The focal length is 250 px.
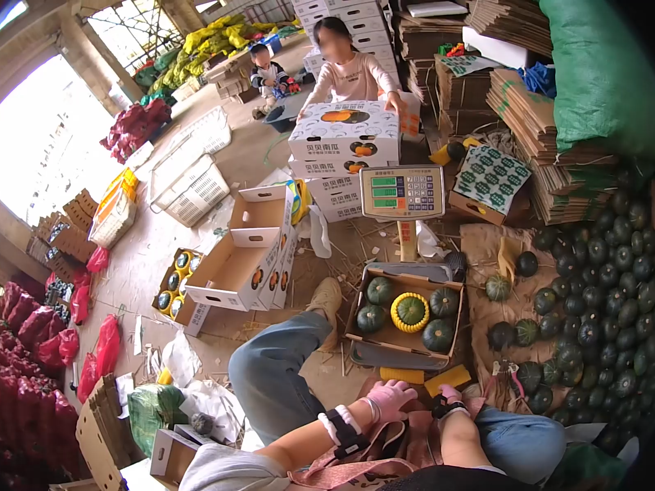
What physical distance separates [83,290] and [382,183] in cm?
265.5

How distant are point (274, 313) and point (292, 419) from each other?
1.844ft

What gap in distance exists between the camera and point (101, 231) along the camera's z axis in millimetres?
1638

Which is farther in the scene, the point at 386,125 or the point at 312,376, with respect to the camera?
the point at 312,376

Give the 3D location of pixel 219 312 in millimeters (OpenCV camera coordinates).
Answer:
(-471, 298, 1005)

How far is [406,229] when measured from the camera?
775mm

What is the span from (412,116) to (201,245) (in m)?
1.344

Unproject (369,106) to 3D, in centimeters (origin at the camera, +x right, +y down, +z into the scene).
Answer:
(14.9, -47.7, 75.7)

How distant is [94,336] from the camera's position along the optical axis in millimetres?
1170

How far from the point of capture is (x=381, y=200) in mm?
666

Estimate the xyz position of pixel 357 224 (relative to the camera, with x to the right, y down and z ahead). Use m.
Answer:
(0.126, -0.088, 1.054)

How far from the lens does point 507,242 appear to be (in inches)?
28.84

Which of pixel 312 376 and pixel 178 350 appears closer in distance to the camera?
pixel 312 376

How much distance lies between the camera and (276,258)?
0.910 m

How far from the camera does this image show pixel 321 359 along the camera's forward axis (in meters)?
0.795

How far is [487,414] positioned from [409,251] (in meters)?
0.586

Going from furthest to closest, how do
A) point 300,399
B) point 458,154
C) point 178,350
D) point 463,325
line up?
point 178,350
point 458,154
point 463,325
point 300,399

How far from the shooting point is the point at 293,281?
1003 mm

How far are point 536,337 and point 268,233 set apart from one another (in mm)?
1083

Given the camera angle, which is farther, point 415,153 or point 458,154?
point 415,153

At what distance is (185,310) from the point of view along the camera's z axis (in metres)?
0.922

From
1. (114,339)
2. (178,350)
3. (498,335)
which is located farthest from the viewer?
(114,339)

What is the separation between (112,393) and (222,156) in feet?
6.402
